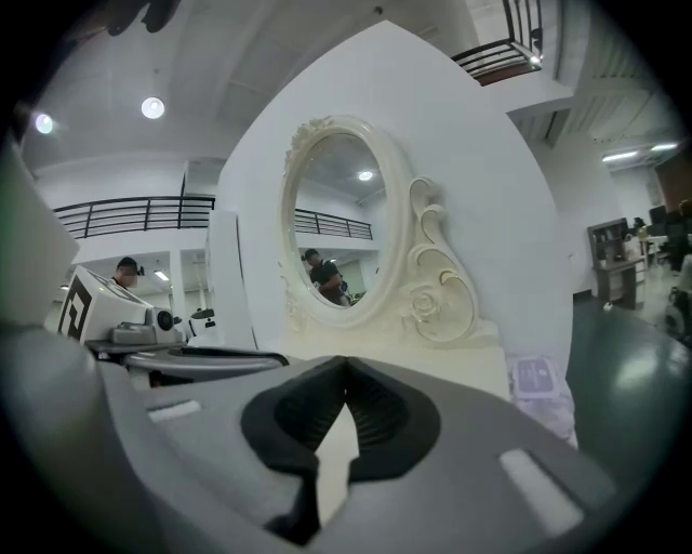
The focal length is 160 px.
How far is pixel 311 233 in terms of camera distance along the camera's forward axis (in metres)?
0.579

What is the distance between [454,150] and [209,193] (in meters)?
4.771

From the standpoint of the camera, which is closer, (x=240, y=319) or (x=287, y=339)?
(x=287, y=339)

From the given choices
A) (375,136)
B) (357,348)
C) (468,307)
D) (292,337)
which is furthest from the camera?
(292,337)

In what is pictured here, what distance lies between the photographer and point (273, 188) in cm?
73.9

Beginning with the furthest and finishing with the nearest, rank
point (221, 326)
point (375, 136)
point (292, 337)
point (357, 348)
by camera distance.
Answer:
point (221, 326)
point (292, 337)
point (357, 348)
point (375, 136)

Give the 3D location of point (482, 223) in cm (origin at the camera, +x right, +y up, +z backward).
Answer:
(23.8, 9.4, -23.1)

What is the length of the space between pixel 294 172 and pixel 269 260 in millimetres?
456

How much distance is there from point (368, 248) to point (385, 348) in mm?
248

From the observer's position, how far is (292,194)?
1.977 ft

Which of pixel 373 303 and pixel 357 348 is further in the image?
pixel 357 348

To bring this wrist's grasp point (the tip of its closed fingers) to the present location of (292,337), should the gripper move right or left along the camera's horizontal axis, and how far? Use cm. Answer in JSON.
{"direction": "left", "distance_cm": 22.7}

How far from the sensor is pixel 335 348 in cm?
47.5

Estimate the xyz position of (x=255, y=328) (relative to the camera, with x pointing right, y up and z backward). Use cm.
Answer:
(-72.8, -40.9, -115.7)

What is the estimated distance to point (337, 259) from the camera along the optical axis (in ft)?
1.617

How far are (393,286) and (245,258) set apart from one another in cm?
120.3

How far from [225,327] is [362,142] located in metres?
1.470

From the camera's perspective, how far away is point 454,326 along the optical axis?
25.5 centimetres

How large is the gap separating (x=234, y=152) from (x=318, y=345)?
8.214 ft

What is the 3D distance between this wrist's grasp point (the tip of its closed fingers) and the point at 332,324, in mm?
370

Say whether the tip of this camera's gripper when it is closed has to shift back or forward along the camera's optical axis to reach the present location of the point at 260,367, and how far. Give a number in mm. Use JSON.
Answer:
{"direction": "back", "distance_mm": 22}

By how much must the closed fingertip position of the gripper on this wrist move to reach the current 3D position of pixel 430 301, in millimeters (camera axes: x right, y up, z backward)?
(153, 10, -161)

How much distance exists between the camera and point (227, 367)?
0.245 feet

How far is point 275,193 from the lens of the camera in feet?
2.369

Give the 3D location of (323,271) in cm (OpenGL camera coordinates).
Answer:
(-8.0, 1.9, -53.6)

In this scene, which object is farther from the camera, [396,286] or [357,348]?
[357,348]

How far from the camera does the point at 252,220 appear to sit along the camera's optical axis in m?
0.974
